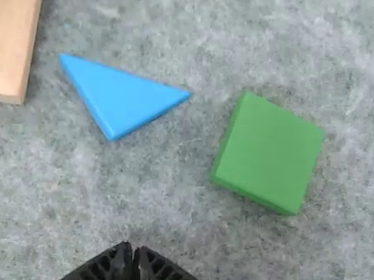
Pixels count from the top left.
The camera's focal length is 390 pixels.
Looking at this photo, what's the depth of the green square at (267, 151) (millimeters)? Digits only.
143
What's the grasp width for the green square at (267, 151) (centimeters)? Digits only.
3.6
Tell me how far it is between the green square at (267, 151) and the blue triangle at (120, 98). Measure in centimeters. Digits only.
5.7
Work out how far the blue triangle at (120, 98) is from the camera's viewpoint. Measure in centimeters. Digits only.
13.6
